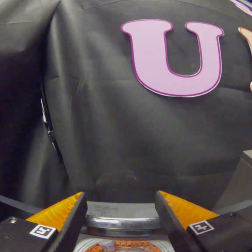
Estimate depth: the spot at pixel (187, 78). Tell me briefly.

It's about 27.8 cm away.

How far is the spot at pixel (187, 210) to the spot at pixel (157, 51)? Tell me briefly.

Approximately 31.5 cm.

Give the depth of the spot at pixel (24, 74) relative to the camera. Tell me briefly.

Around 24.3 cm.

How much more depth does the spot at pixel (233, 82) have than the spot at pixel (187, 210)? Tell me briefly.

The spot at pixel (233, 82) is 16.8 cm farther back.

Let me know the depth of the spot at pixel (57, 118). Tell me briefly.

The depth is 29.0 cm.

